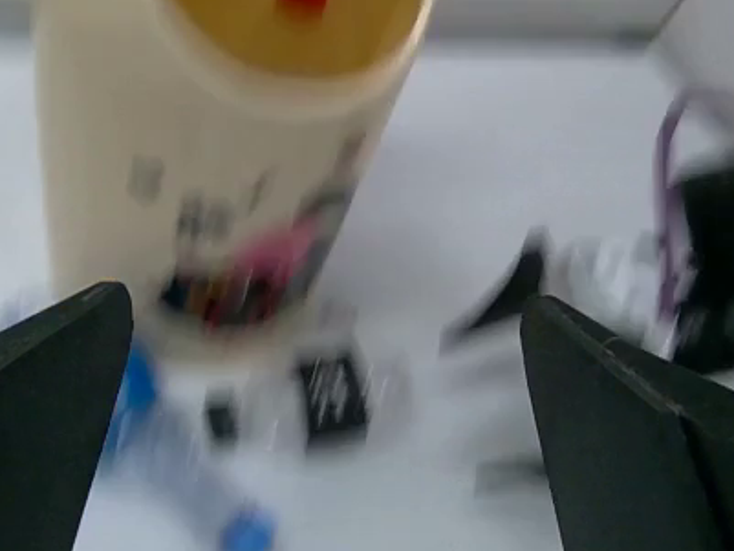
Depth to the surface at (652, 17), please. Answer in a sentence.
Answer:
The surface at (652, 17) appears at a camera distance of 90.5 centimetres.
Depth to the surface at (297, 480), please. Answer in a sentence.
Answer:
The surface at (297, 480) appears at a camera distance of 48.8 centimetres.
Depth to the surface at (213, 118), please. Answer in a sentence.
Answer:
The surface at (213, 118) appears at a camera distance of 30.7 centimetres.
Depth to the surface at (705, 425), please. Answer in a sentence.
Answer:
The surface at (705, 425) appears at a camera distance of 8.1 centimetres.
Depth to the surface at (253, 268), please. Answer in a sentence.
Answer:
The surface at (253, 268) appears at a camera distance of 40.8 centimetres.
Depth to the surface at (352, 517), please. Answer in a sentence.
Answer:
The surface at (352, 517) appears at a camera distance of 48.6 centimetres.
